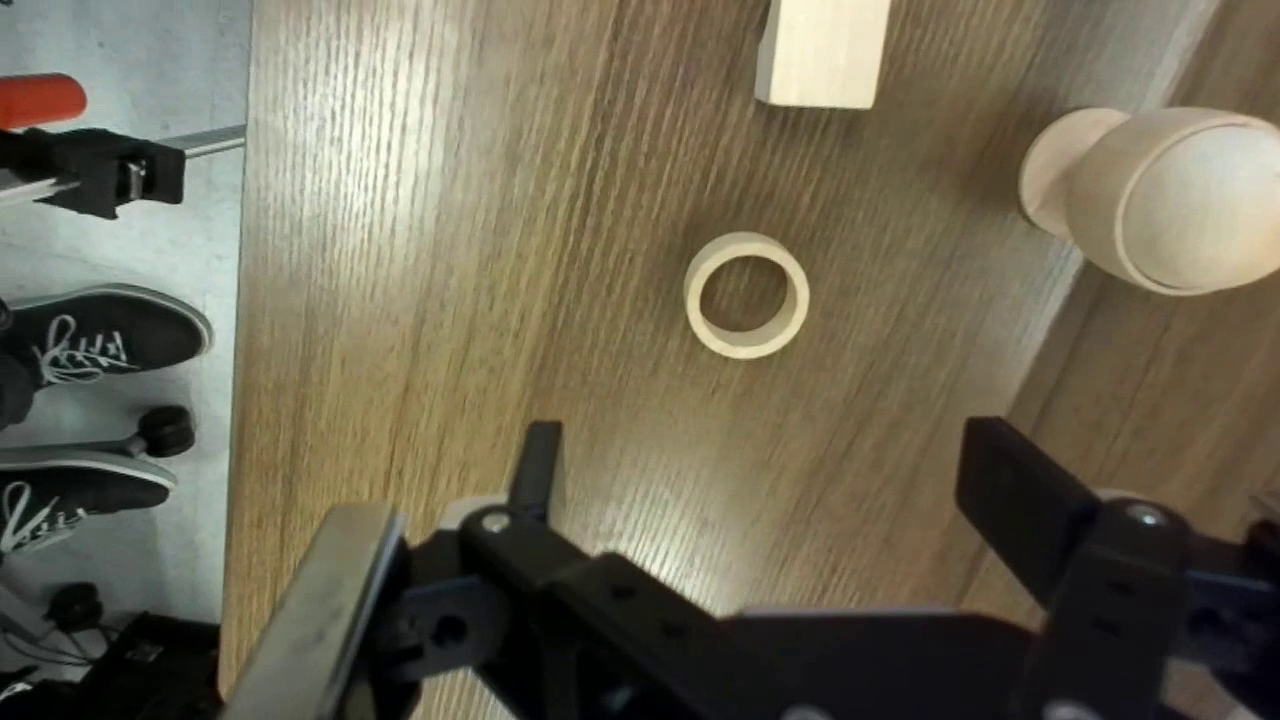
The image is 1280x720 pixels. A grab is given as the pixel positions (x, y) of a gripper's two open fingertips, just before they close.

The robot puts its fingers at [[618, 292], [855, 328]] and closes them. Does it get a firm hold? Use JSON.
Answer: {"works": true}

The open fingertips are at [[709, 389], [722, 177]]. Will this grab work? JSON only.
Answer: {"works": true}

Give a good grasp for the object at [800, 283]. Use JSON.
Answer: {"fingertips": [[660, 327], [829, 251]]}

